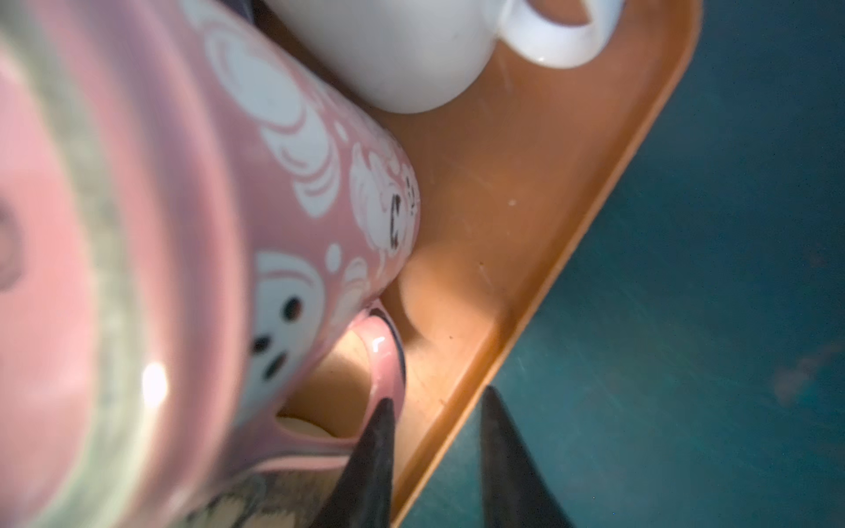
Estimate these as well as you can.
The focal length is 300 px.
Operator: Which side of the image centre is crowded by the handle located at (552,45), left or right?
Robot: right
Operator: To have a horizontal scan of the image reach the handle located at (552,45) only after the white mug located at (406,52), should it begin at the right or left edge?
Robot: left
